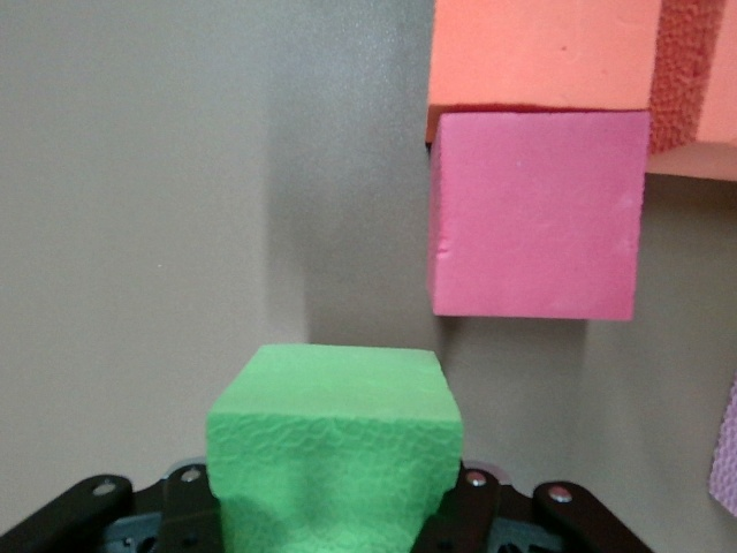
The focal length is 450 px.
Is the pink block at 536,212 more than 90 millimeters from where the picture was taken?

Yep

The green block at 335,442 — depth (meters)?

It's about 0.099 meters away.

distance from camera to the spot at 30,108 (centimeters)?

It's about 20.0 centimeters away.

